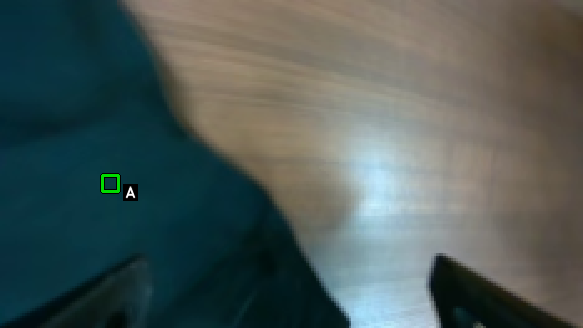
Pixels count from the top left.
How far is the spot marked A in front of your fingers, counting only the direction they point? About 11.9cm, forward only.
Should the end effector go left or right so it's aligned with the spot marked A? Left, no doubt.
